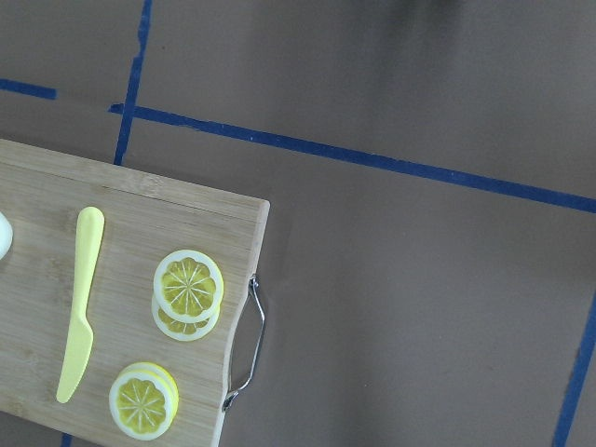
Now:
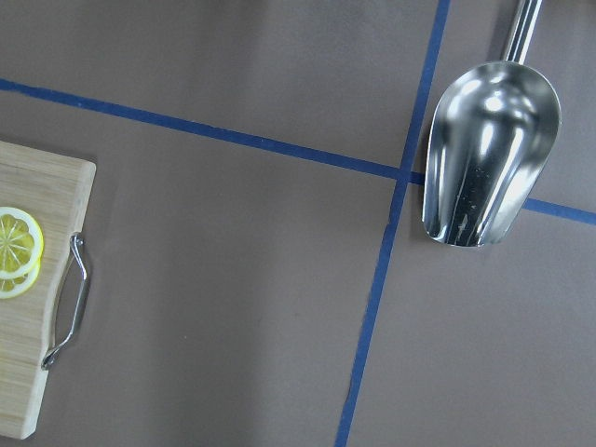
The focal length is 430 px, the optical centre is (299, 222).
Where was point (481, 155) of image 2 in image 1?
out of view
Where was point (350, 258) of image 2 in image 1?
[556, 307]
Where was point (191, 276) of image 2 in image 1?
[371, 321]
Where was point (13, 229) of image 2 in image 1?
[194, 273]
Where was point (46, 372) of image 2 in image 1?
[224, 414]
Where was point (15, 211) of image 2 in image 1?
[196, 254]
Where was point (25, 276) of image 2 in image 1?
[207, 320]
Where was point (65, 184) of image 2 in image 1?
[243, 226]
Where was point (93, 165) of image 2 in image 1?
[268, 203]
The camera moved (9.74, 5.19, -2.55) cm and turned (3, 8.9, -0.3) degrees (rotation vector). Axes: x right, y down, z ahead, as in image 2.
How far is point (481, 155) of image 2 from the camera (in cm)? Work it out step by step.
Same point in image 1: out of view, so can't triangulate
Depth ≈ 34.4 cm
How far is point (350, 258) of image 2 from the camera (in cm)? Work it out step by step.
Same point in image 1: (556, 307)
Lens distortion: small
Corrected for the turn = (556, 307) rotated by (-3, -8.9, 0.3) degrees = (474, 324)
Disparity in x = 474 - 350 = 124 px
Pixels from centre = 474 - 299 = 175 px
Depth = (focal length × move right - pixels from centre × move ahead) / disparity = (430 × 9.74 - 175 × (-2.55)) / 124 = (4188.2 - (-446.25)) / 124 = 4634.45 / 124 = 37.4 cm
